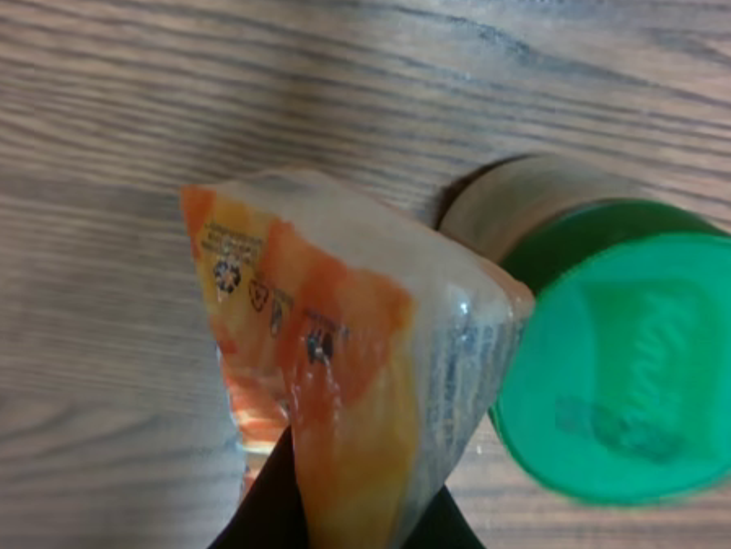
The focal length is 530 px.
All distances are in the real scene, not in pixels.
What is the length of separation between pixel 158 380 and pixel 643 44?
0.20m

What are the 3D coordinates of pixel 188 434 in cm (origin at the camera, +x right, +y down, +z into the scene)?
(-7.3, 6.5, 21.4)

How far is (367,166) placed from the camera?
17.6 centimetres

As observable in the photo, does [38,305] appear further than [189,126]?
Yes

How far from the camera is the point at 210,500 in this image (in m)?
0.23

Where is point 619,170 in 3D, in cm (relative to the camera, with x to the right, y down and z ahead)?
(8.4, -3.5, 17.8)

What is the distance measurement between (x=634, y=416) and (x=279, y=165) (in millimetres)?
124

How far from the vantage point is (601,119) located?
0.564 feet

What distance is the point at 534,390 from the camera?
0.361 ft

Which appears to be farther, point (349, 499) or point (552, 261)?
point (552, 261)

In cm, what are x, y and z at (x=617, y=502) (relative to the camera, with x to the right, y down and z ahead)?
(5.6, 5.1, 12.0)

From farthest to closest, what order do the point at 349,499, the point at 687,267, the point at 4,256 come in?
the point at 4,256
the point at 687,267
the point at 349,499

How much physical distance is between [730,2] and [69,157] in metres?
0.21

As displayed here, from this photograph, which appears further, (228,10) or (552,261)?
(228,10)

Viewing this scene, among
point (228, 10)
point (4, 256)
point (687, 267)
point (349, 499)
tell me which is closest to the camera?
point (349, 499)

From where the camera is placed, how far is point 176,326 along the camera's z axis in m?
0.20

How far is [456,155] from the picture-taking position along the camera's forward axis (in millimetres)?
175

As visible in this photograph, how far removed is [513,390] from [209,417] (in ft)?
0.47

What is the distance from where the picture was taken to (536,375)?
0.358ft

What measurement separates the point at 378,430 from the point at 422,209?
125 millimetres

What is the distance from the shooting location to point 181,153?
0.17m

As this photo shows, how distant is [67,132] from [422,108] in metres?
0.12

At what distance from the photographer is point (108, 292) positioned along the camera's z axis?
0.624ft
